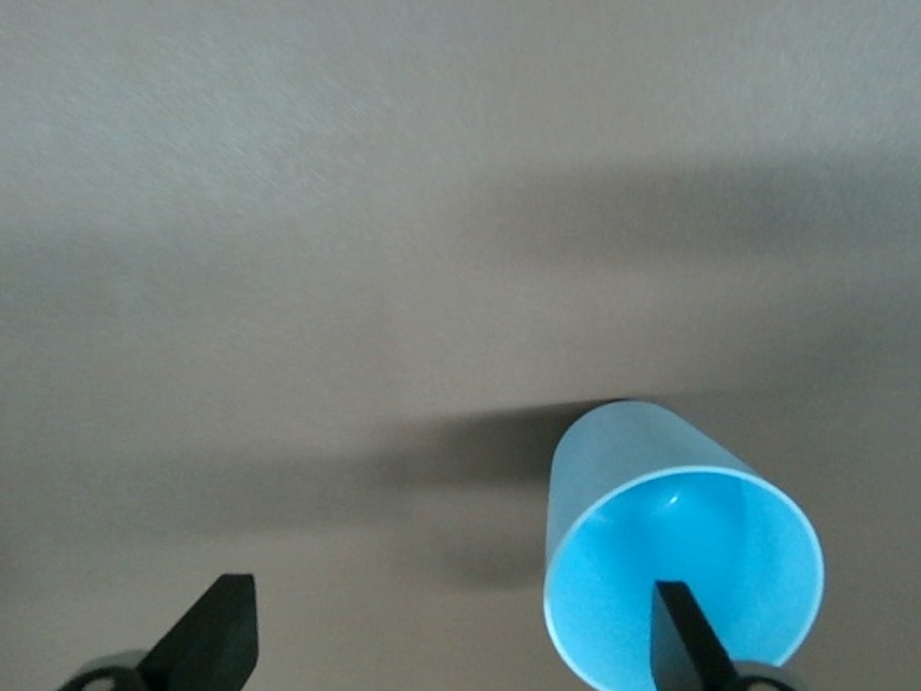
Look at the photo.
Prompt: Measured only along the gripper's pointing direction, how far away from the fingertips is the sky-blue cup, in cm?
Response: 10.1 cm

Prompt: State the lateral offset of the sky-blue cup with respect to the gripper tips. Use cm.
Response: 7.1 cm to the right

